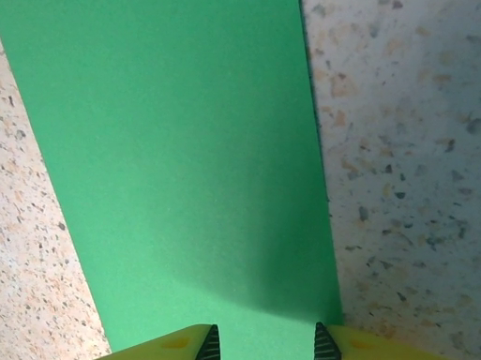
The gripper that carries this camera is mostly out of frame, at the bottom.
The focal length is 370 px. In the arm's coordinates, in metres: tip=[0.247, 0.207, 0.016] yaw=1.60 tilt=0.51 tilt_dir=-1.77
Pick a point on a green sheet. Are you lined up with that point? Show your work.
Green sheet: pixel (165, 85)
Spot straight below the gripper: (284, 320)
Error right in the picture ≈ -0.033 m
Error up in the picture ≈ 0.061 m
Picture right, in the arm's axes = (cos(yaw), sin(yaw)) = (cos(1.60), sin(1.60)) = (-0.029, 1.000)
Picture up, in the arm's axes = (-sin(yaw), cos(yaw)) = (-1.000, -0.029)
Move = error right * picture right + error up * picture up = -0.033 * (-0.029, 1.000) + 0.061 * (-1.000, -0.029) = (-0.060, -0.035) m
New position = tip + move = (0.247, 0.207) + (-0.060, -0.035) = (0.187, 0.172) m
Length of the move = sqrt((-0.060)^2 + (-0.035)^2) = 0.069 m
Lined up (within 0.02 m)? 0.069 >= 0.02, so no
